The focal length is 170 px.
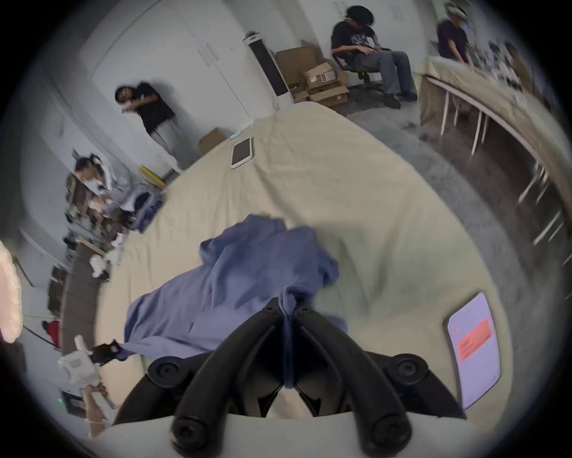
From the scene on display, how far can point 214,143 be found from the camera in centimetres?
172.9

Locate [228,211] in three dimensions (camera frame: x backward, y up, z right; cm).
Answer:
(-37.9, 4.0, -13.3)

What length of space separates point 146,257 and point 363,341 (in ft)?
2.27

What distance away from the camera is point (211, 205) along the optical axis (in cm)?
42.6

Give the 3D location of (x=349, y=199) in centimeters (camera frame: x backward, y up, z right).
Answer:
(-26.9, 5.0, 10.6)

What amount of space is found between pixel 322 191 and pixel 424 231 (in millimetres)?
187

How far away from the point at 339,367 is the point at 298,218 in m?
0.25

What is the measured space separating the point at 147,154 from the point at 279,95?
2.38 m

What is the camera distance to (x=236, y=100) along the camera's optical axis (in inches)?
62.63

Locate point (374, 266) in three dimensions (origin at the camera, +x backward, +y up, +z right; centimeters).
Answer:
(-20.3, -5.0, 11.8)

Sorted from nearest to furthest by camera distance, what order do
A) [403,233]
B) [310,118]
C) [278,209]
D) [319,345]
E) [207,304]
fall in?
[319,345] < [403,233] < [207,304] < [278,209] < [310,118]

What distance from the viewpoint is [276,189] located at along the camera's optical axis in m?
0.35

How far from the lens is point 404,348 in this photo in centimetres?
13.5

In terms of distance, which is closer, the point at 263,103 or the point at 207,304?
the point at 207,304

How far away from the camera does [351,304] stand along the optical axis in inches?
7.54

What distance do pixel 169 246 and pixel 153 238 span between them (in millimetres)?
178

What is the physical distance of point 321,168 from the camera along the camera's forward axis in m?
0.33

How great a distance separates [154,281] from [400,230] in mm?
611

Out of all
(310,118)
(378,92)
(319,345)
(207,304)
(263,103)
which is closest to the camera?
(319,345)

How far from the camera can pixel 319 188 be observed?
0.30m

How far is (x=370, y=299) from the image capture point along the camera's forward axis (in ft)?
0.61

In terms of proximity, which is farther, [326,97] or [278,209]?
[326,97]

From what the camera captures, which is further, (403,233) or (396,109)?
(396,109)
